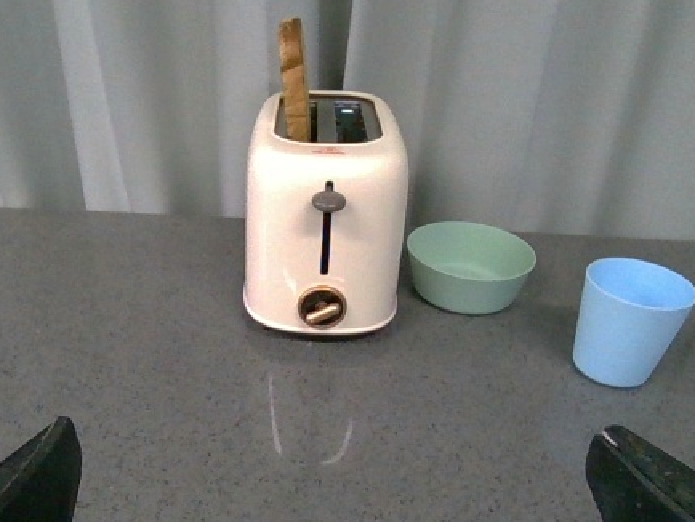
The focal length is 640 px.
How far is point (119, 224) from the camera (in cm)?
76.9
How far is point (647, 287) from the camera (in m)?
0.518
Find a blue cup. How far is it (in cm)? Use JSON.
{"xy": [609, 345], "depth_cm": 48.8}
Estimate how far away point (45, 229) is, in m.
0.755
